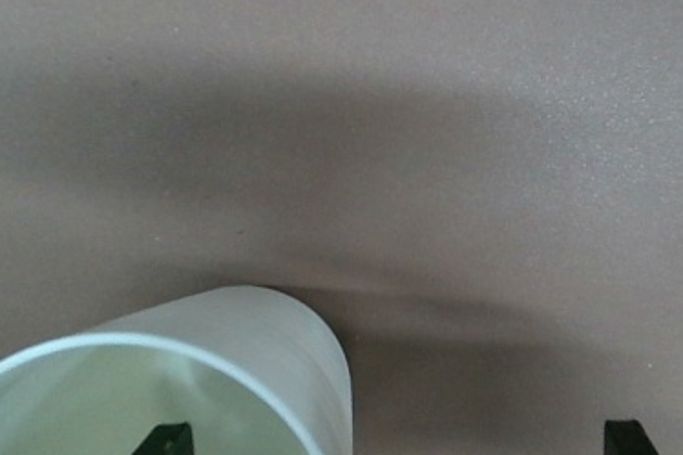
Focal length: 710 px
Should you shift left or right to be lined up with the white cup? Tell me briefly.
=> It's left for the white cup.
